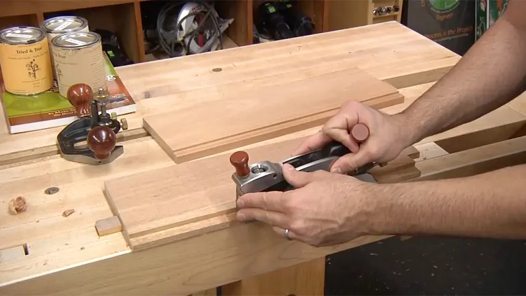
From the look of it, the wooden board @ (192, 195) is 1.29 meters from the camera.
Of the light wood plank @ (265, 112) and the hand plane @ (275, 171), the one sitting further away is the light wood plank.
